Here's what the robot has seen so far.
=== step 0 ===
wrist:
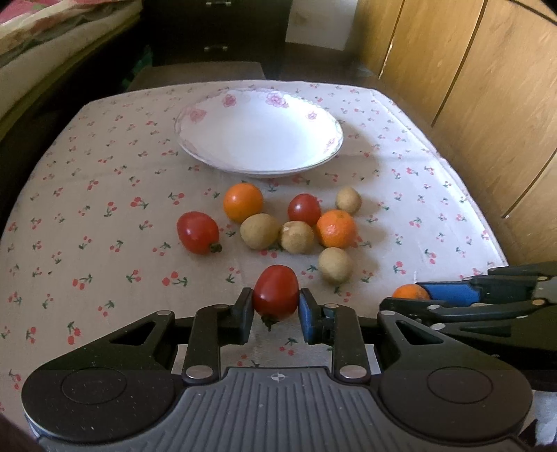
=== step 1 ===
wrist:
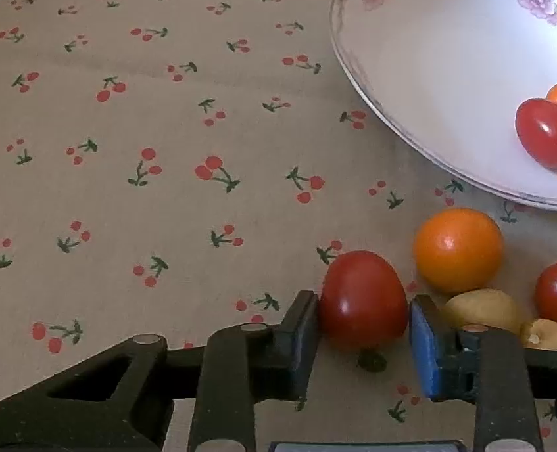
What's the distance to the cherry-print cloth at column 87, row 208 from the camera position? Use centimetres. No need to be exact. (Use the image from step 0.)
21 centimetres
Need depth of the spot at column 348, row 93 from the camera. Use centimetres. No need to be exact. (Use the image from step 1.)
23 centimetres
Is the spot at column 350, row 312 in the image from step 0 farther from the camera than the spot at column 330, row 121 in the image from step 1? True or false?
false
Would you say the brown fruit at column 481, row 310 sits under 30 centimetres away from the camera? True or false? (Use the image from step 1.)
true
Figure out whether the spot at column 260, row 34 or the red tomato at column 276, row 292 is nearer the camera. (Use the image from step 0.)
the red tomato at column 276, row 292
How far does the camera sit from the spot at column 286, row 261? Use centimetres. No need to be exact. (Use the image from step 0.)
21 centimetres
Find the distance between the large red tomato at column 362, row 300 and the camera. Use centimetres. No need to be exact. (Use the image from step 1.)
15 centimetres
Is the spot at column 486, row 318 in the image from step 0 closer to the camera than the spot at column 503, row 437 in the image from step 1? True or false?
false
